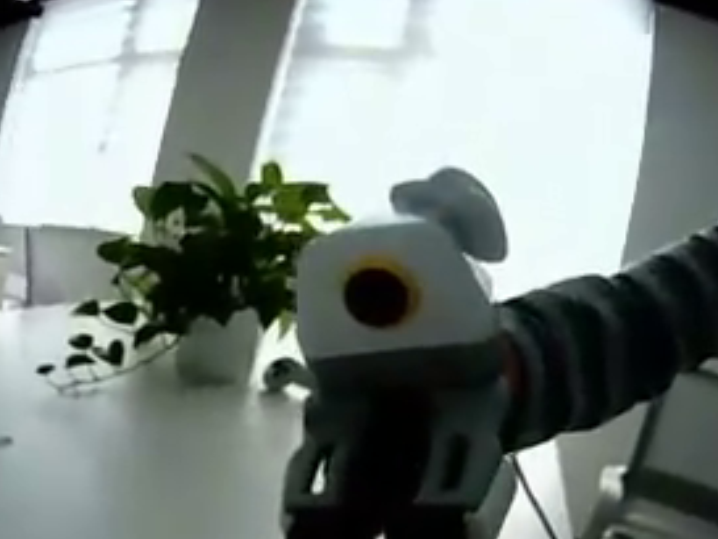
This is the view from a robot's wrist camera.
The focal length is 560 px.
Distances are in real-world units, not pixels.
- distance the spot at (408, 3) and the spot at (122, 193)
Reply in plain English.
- About 6.5ft apart.
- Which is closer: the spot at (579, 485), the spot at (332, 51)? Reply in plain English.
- Closer: the spot at (579, 485)
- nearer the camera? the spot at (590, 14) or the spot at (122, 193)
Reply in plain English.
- Closer: the spot at (590, 14)
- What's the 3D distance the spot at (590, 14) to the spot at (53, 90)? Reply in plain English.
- That's roughly 11.3ft.
